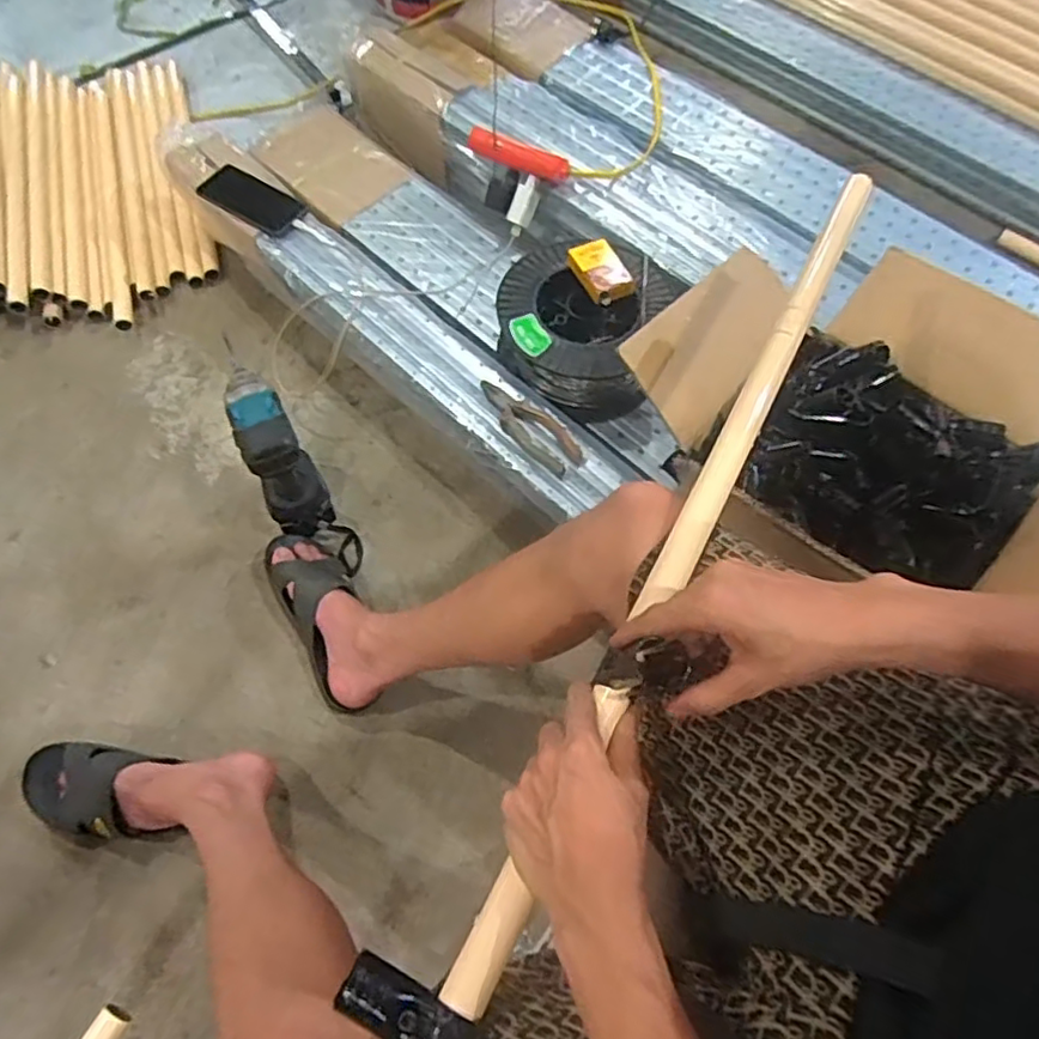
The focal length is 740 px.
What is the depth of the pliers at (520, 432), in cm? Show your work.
Opposite edges: (480, 382), (583, 464)
True size across the view ~ 16.6 cm
Size in pixels = sqrt((583 - 480)**2 + (464 - 382)**2) = 132 px
Distance from the camera = focal length * true size / size in pixels = 740 * 16.6 / 132 = 93.1 cm
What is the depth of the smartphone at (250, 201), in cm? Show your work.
Opposite edges: (204, 180), (293, 227)
True size across the view ~ 15.0 cm
Size in pixels = sqrt((293 - 204)**2 + (227 - 180)**2) = 101 px
Distance from the camera = focal length * true size / size in pixels = 740 * 15.0 / 101 = 109.9 cm
